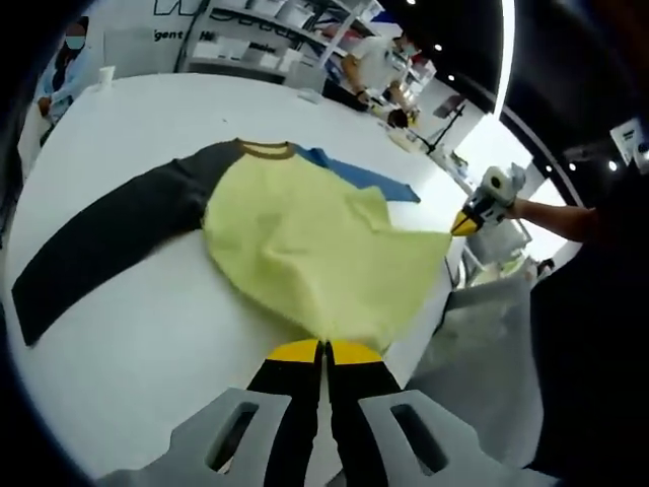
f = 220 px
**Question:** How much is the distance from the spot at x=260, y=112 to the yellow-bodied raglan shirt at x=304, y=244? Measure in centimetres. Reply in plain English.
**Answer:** approx 48.3 centimeters

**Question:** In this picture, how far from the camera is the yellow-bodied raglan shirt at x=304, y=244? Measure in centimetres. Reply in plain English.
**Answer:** About 26.8 centimeters.

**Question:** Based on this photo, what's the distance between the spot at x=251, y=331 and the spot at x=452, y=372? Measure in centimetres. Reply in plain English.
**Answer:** 27.1 centimeters

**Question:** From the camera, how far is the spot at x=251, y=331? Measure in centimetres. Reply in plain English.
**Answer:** I'd say 17.4 centimeters.

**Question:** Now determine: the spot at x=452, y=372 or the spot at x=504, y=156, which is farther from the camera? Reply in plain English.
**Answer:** The spot at x=504, y=156 is more distant.

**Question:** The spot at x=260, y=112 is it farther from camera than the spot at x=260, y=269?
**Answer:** Yes.

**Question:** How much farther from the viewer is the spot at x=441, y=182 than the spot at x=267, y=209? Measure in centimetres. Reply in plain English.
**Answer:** 92.6 centimeters behind.

